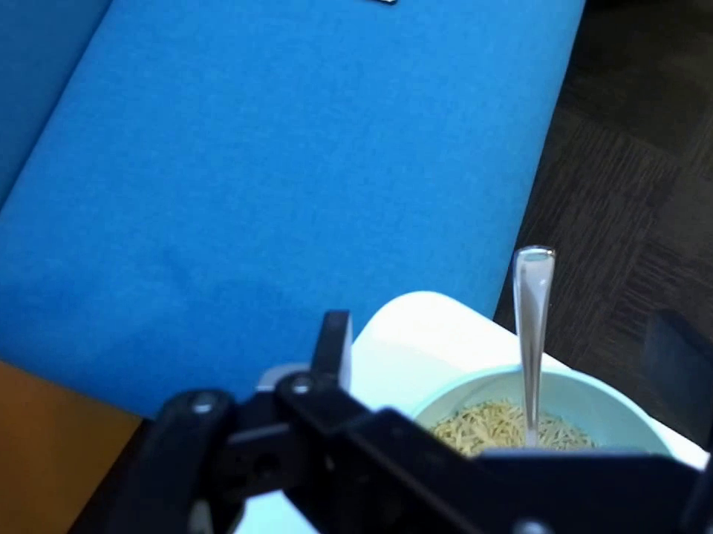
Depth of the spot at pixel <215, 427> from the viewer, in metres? 0.102 m.
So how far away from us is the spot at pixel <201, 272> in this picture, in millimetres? 517 mm.
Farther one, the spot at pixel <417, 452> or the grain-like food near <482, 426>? The grain-like food near <482, 426>.
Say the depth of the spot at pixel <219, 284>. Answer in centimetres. 51.2 cm.
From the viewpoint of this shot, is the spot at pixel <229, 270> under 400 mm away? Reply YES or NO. NO.
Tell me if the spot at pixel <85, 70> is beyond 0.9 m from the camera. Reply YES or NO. NO.
